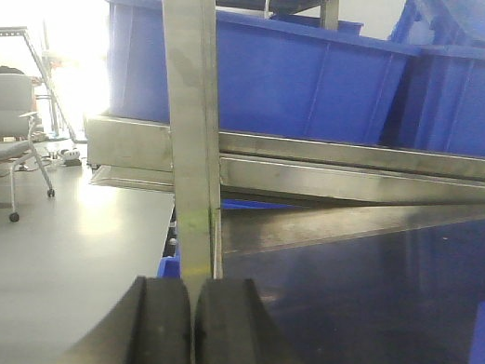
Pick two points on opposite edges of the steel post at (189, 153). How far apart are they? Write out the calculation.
Real size ~ 6.2 cm
Opposite edges: (172, 154), (218, 152)
Apparent size = sqrt((218 - 172)**2 + (154 - 152)**2) = 46 px
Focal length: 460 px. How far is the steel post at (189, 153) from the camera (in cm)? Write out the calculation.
Distance = focal length * real size / apparent size = 460 * 6.2 / 46 = 62.0 cm
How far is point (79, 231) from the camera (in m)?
2.62
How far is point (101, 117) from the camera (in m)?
0.67
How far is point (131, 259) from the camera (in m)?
2.24
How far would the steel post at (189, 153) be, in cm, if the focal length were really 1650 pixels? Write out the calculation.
Distance = focal length * real size / apparent size = 1650 * 6.2 / 46 = 222.4 cm
